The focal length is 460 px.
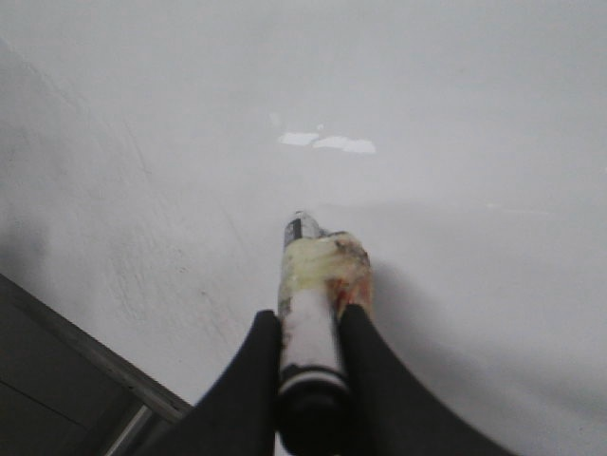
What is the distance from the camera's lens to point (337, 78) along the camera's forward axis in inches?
7.58

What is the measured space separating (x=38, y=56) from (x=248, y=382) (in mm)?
381

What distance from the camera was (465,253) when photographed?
169mm

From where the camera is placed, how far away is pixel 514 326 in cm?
16.2

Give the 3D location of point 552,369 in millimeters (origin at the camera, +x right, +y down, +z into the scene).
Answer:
(82, 50, 156)

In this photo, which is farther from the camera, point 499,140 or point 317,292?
point 499,140

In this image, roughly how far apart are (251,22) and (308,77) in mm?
44

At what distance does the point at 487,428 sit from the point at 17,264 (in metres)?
0.42

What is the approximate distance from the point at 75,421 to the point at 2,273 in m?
0.93

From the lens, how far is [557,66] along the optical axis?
5.67 inches

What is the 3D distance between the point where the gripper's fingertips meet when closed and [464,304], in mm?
79

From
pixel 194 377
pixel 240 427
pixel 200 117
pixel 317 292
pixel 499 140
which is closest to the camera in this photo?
pixel 240 427

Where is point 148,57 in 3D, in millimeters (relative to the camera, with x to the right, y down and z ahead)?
(-93, -94, 275)

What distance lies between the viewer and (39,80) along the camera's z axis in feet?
1.21

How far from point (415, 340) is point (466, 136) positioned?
0.268 feet

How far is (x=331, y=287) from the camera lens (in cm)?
12.1

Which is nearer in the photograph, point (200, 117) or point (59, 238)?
point (200, 117)

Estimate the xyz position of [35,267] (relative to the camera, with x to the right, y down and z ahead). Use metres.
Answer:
(-0.236, 0.043, 0.407)

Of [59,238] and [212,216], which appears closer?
[212,216]

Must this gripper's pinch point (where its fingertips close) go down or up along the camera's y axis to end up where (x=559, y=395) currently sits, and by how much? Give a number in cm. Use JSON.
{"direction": "down", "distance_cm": 2.7}

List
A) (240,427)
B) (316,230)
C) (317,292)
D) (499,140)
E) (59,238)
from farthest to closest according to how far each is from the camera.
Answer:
(59,238)
(316,230)
(499,140)
(317,292)
(240,427)

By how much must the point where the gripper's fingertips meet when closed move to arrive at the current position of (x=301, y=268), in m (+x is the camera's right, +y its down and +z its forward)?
(-0.002, -0.018, 0.012)

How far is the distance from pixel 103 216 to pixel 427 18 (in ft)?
0.83

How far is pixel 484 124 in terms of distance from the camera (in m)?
0.16

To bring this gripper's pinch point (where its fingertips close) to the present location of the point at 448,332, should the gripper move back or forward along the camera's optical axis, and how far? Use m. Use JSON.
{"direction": "forward", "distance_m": 0.060}

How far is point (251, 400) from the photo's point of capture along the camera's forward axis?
75mm

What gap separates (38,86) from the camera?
372 millimetres
